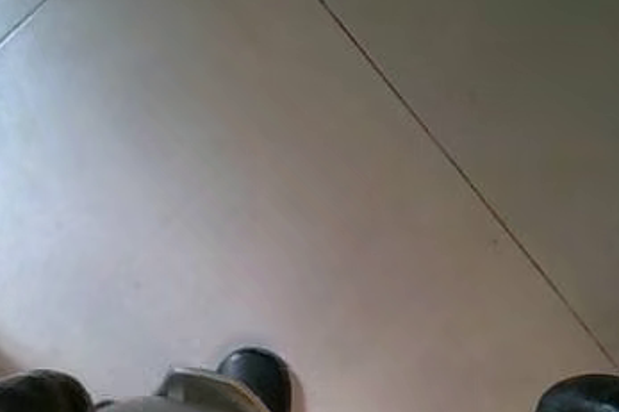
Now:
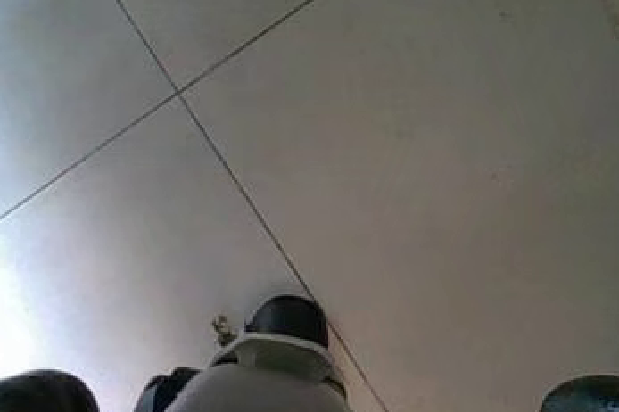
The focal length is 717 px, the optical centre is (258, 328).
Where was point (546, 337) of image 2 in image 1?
[612, 56]
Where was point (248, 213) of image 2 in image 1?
out of view
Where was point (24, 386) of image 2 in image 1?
on the gripper
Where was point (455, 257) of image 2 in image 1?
out of view
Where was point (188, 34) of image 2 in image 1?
out of view
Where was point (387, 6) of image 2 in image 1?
out of view
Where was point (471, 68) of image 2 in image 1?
out of view
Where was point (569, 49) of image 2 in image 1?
out of view
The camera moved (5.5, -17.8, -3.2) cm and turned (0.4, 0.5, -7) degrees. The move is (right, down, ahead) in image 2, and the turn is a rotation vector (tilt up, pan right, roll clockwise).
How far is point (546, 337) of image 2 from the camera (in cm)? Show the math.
Match in image 1: (612, 56)
Lens distortion: small
Without the rotation = (612, 56) rotated by (-0.4, -0.5, 7) degrees = (633, 107)
Parallax in y = 107 - 337 = -230 px
Pixels from centre = 107 - 328 = -221 px
Depth = (focal length * move down - pixels from centre * move ahead) / parallax = (717 * (-17.8) - (-221) * (-3.2)) / (-230) = (-12762.6 - 707.2) / (-230) = -13469.8 / (-230) = 58.6 cm
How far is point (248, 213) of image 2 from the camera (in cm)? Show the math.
Match in image 1: out of view, so can't triangulate
Estimated depth ~ 58.9 cm
